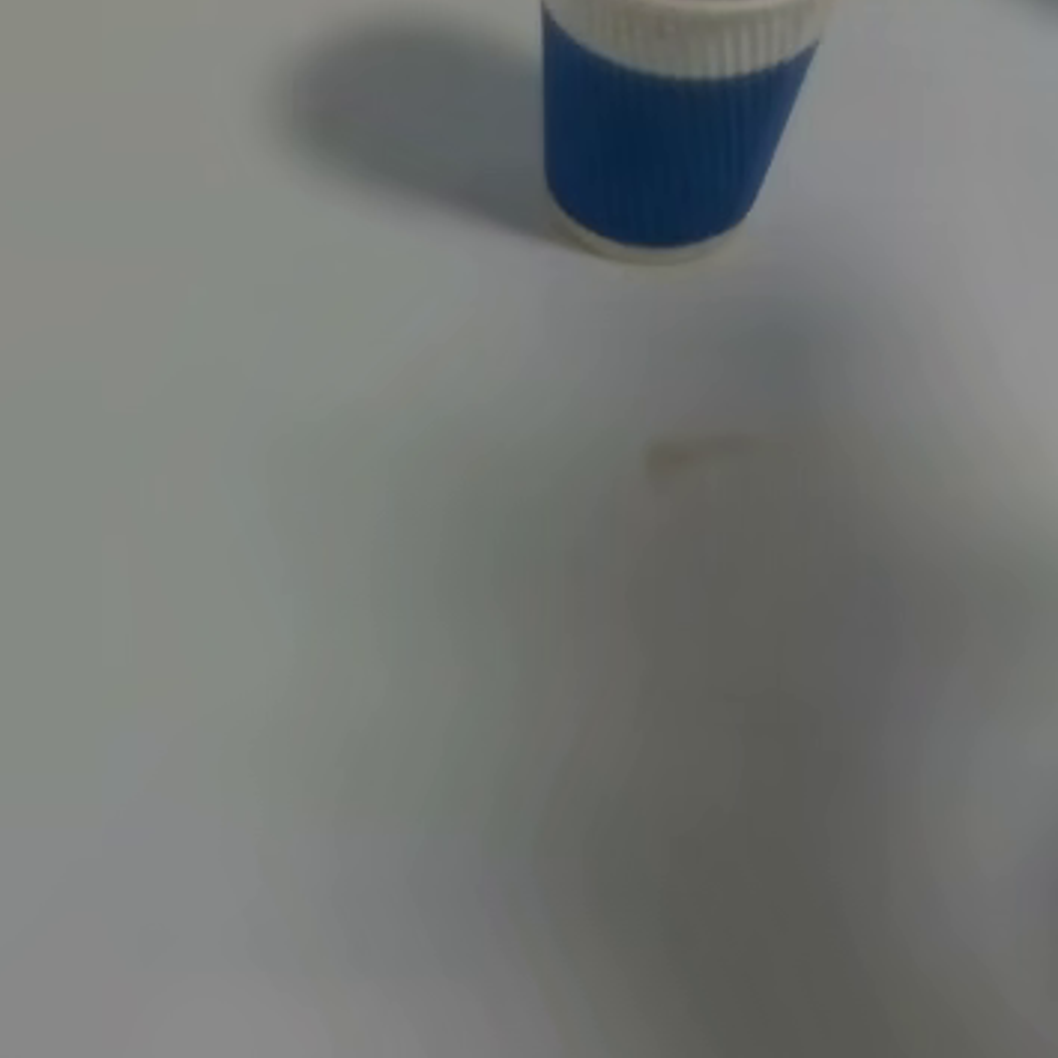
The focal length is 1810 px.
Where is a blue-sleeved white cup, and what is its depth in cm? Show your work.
Position in the image: (667, 88)
Edges: (544, 87), (787, 116)
Apparent size = √((787 − 544)² + (116 − 87)²) = 245 px
Real size ≈ 5.9 cm
Distance = focal length × real size ÷ apparent size = 1810 × 5.9 ÷ 245 = 43.6 cm
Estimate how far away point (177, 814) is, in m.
0.391
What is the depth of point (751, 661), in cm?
41.2
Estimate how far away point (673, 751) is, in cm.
39.8
